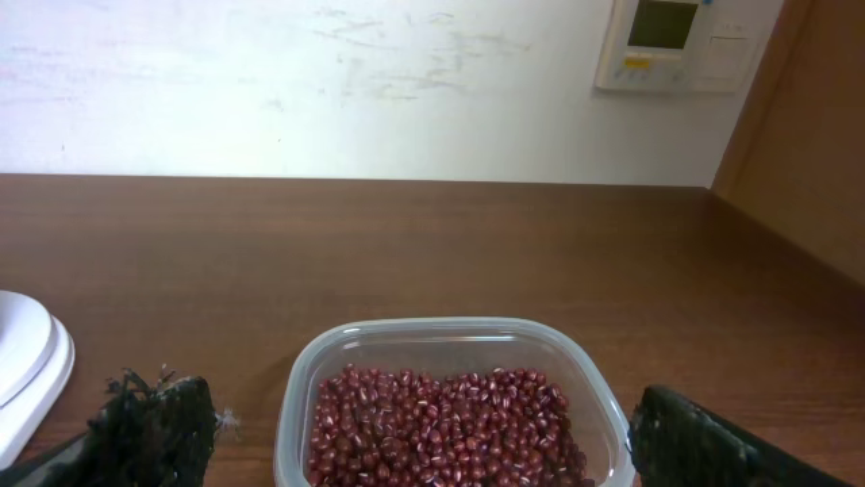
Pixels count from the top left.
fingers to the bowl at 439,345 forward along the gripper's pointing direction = 5 inches.
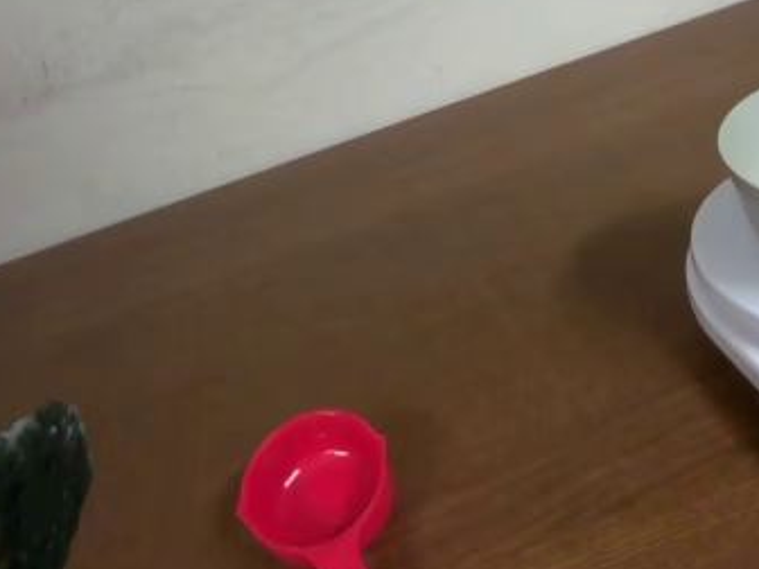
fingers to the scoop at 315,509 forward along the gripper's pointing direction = 6 inches.
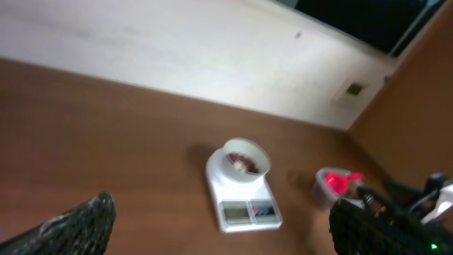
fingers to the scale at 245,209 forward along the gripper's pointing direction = 12 inches.
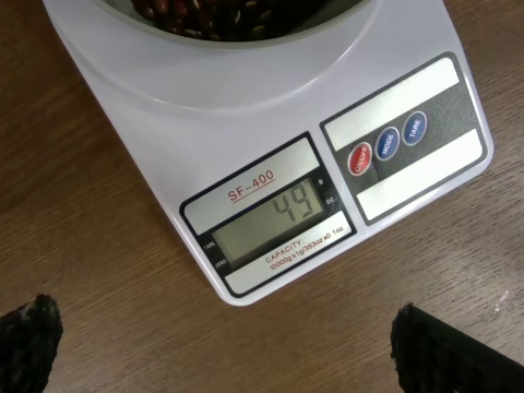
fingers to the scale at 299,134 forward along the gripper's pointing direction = 3 inches.
